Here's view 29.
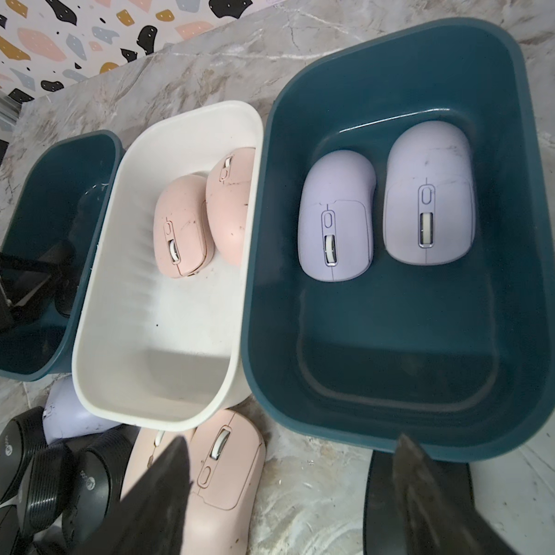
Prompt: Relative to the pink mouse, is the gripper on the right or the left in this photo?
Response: Right.

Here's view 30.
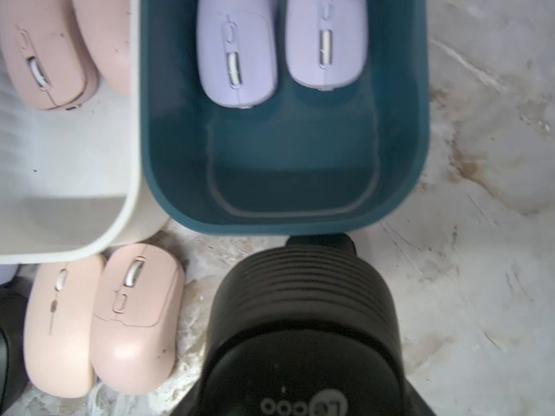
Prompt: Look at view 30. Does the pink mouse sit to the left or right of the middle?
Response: Left.

